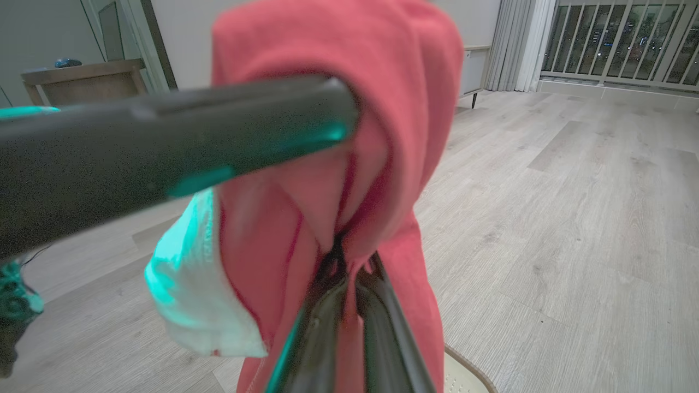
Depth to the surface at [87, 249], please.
The camera is 99.6cm from the surface at [87, 249].
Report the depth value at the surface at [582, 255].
The depth is 85.5cm.
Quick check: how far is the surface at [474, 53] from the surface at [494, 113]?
Roughly 58.7cm.
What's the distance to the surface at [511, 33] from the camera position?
The camera is 310.6cm from the surface at [511, 33].
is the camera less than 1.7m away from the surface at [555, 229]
Yes
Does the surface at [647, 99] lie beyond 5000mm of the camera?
No
